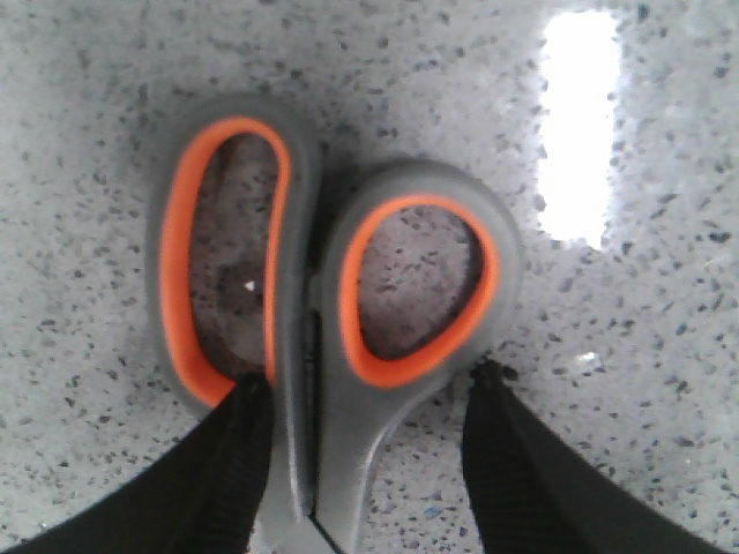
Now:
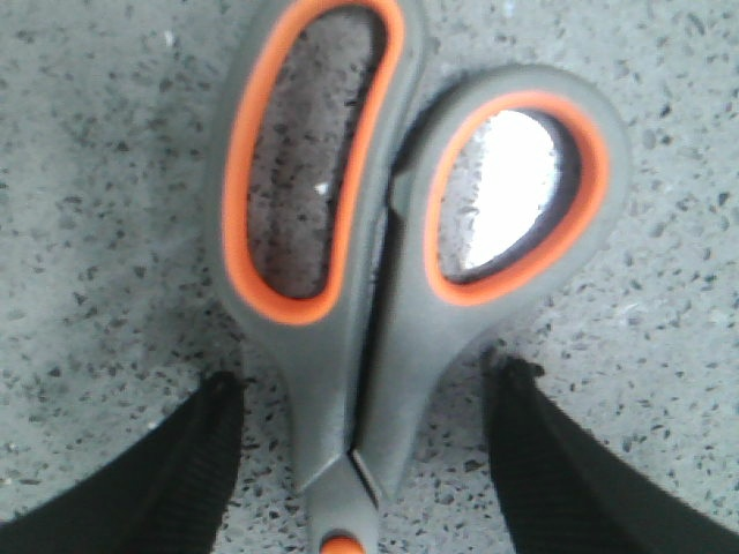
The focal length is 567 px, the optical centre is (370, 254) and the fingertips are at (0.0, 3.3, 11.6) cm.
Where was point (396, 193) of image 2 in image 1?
[311, 294]
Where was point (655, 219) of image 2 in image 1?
[561, 275]
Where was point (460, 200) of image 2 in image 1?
[375, 280]
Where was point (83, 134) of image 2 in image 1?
[45, 268]
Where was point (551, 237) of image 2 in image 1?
[463, 313]
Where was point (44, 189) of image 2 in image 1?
[25, 317]
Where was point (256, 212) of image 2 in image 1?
[198, 313]
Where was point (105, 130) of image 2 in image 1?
[62, 262]
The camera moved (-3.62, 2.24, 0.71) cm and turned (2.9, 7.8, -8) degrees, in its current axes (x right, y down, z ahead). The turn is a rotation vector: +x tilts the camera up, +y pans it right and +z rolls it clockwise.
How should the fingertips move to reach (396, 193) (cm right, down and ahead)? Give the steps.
Same point in image 1: (311, 294)
Lens distortion: small
With the camera's turn undone = (311, 294) rotated by (-2.9, -7.8, 8) degrees = (224, 310)
Disparity in x = 224 − 396 = -172 px
Pixels from centre = 224 − 370 = -146 px
Depth = (focal length × move right − pixels from centre × move ahead) / disparity = (567 × (-3.62) − (-146) × 0.71) / (-172) = (-2052.54 − (-103.66)) / (-172) = -1948.88 / (-172) = 11.3 cm
Right of the camera = (x − centre x) × depth / focal length = (396 − 370) × 11.3 / 567 = 0.5 cm
Down from the camera = (y − centre y) × depth / focal length = (193 − 254) × 11.3 / 567 = -1.2 cm
From the fingertips = (right, down, depth) − fingertips = (0.5, -1.2, 11.3) − (0.0, 3.3, 11.6) = (0.5, -4.5, -0.3) cm
Between the fingers? no
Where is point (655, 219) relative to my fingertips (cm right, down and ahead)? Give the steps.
Same point in image 1: (561, 275)
Lens distortion: small
With the camera's turn undone = (561, 275) rotated by (-2.9, -7.8, 8) degrees = (473, 323)
Disparity in x = 473 − 655 = -182 px
Pixels from centre = 473 − 370 = 103 px
Depth = (focal length × move right − pixels from centre × move ahead) / disparity = (567 × (-3.62) − 103 × 0.71) / (-182) = (-2052.54 − 73.13) / (-182) = -2125.67 / (-182) = 11.7 cm
Right of the camera = (x − centre x) × depth / focal length = (655 − 370) × 11.7 / 567 = 5.9 cm
Down from the camera = (y − centre y) × depth / focal length = (219 − 254) × 11.7 / 567 = -0.7 cm
From the fingertips = (right, down, depth) − fingertips = (5.9, -0.7, 11.7) − (0.0, 3.3, 11.6) = (5.9, -4.0, 0.1) cm
Between the fingers? no
